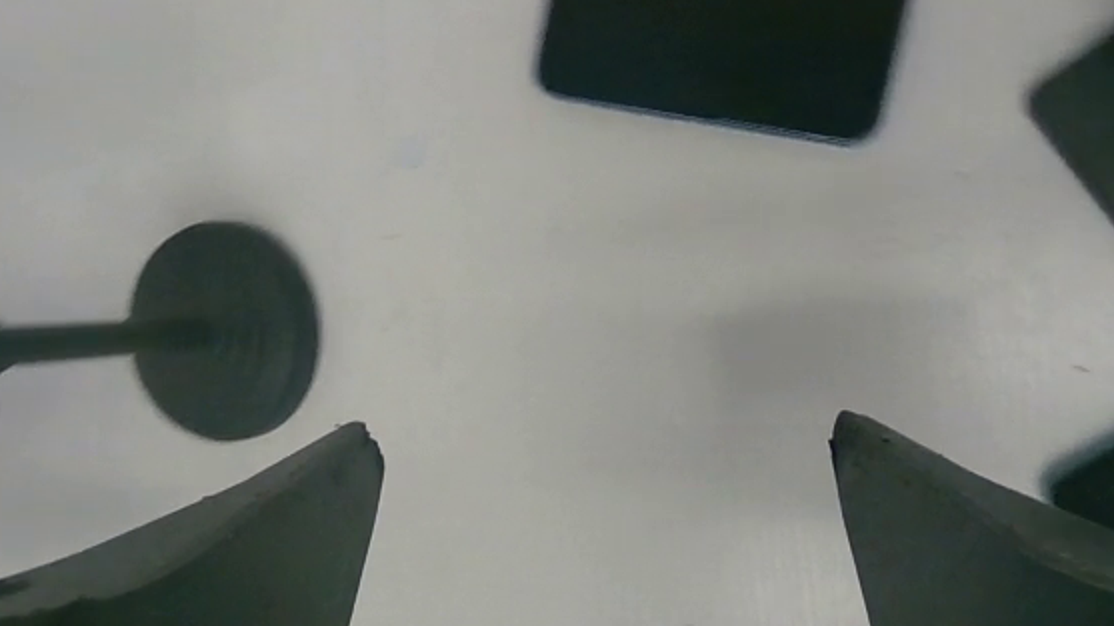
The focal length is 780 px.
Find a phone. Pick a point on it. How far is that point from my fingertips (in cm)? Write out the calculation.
Where the fingertips would meet: pixel (605, 430), depth ≈ 14.9 cm
Phone: pixel (751, 37), depth ≈ 31.3 cm
Ahead = object depth - fingertip depth = 31.3 - 14.9 = 16.4 cm
Right of the fingertips ≈ 5.7 cm
Down from the fingertips ≈ -13.9 cm
Straight-line distance = sqrt(ahead^2 + right^2 + down^2) = sqrt(16.4^2 + 5.7^2 + (-13.9)^2) = 22.2 cm
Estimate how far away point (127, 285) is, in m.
0.427
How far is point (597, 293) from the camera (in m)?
0.343
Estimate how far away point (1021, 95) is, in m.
0.289
